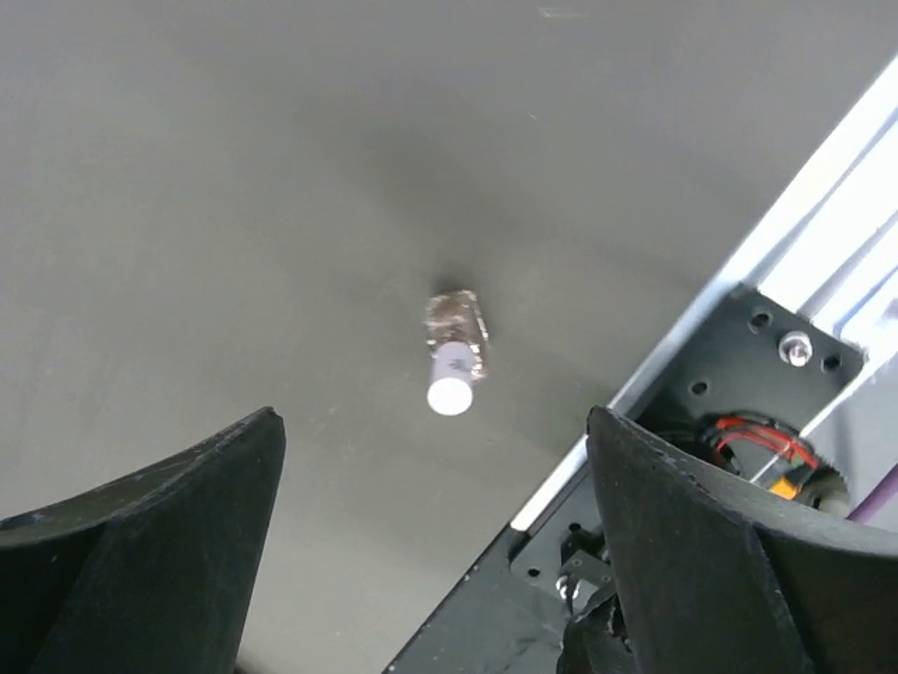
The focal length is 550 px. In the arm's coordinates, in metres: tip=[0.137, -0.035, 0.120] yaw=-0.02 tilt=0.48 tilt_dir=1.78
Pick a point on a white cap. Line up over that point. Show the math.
White cap: at (451, 393)
Spot straight below the gripper: (464, 298)
Error right in the image ≈ -0.001 m
Error up in the image ≈ -0.019 m
Image right, in the arm's axes = (cos(yaw), sin(yaw)) = (cos(-0.02), sin(-0.02)) = (1.000, -0.020)
Image up, in the arm's axes = (-sin(yaw), cos(yaw)) = (0.020, 1.000)
Move = error right × image right + error up × image up = -0.001 × (1.000, -0.020) + (-0.019) × (0.020, 1.000) = (-0.001, -0.019) m
Target = tip + move = (0.137, -0.035) + (-0.001, -0.019) = (0.136, -0.054) m
Distance to move = √((-0.001)² + (-0.019)²) = 0.019 m
Lined up to begin with (within 0.02 m)? 0.019 < 0.02, so yes
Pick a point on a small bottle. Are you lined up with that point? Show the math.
Small bottle: at (456, 330)
Spot straight below the gripper: (464, 298)
Error right in the image ≈ -0.002 m
Error up in the image ≈ -0.008 m
Image right, in the arm's axes = (cos(yaw), sin(yaw)) = (cos(-0.02), sin(-0.02)) = (1.000, -0.020)
Image up, in the arm's axes = (-sin(yaw), cos(yaw)) = (0.020, 1.000)
Move = error right × image right + error up × image up = -0.002 × (1.000, -0.020) + (-0.008) × (0.020, 1.000) = (-0.002, -0.008) m
Target = tip + move = (0.137, -0.035) + (-0.002, -0.008) = (0.135, -0.043) m
Distance to move = √((-0.002)² + (-0.008)²) = 0.008 m
Lined up (within 0.02 m)? 0.008 < 0.02, so yes
